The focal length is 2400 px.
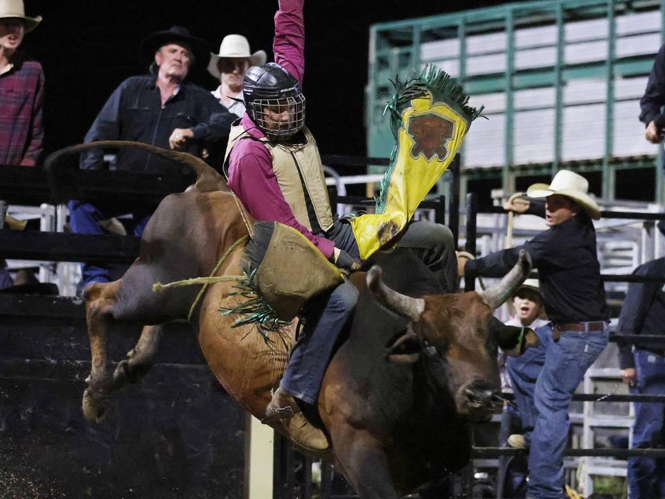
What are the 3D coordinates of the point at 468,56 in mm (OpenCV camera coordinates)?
(2584, -3662, 45634)

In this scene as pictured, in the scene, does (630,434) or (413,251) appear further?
(630,434)

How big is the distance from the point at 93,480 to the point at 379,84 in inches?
1457

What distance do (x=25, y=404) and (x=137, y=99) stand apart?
105 inches

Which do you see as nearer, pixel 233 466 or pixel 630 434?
pixel 233 466

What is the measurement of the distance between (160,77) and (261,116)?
380 cm

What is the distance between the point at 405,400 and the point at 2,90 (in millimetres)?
5048

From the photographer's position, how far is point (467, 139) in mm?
47980

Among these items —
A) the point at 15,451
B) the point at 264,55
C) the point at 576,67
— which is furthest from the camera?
the point at 576,67

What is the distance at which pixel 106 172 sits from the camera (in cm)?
1242

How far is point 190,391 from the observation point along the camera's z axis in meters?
12.3

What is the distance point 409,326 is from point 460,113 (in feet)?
5.88

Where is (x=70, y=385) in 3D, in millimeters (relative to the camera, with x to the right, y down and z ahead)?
(-1303, 677, 11921)

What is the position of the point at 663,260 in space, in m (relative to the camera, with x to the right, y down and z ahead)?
(2.01, 0.07, 14.62)

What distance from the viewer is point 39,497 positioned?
11.7 m

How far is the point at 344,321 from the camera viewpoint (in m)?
9.79

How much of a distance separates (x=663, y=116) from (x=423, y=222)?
358 centimetres

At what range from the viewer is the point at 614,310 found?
2158cm

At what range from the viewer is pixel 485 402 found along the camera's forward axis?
8.59m

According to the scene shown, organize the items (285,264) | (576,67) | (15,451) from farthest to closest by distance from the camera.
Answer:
(576,67), (15,451), (285,264)

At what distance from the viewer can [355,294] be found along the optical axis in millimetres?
9862

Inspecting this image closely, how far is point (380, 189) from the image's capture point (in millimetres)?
10949

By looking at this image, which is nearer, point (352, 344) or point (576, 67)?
point (352, 344)
